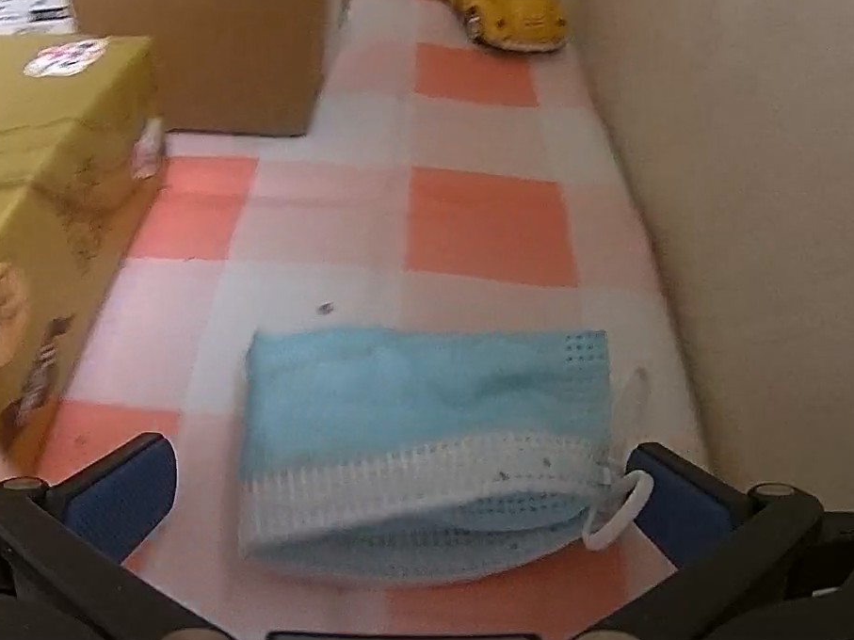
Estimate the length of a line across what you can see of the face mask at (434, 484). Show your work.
Real size ~ 5.5 cm
Edges: (433, 583), (437, 333)
Apparent size = sqrt((437 - 433)**2 + (583 - 333)**2) = 250 px
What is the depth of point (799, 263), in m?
0.15
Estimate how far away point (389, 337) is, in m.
0.16
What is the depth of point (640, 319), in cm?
21.0
